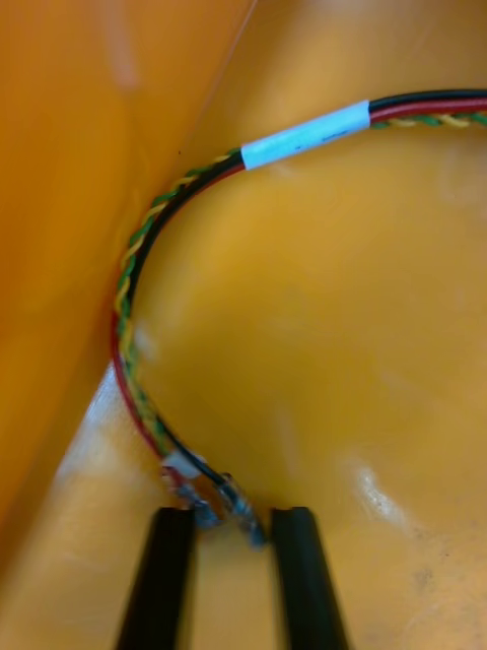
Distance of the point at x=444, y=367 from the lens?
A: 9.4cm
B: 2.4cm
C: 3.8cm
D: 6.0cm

A

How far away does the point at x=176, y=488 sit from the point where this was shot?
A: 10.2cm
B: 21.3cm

A

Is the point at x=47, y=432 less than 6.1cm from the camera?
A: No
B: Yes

A

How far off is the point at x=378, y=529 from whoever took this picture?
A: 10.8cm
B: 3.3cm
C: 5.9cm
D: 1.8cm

A

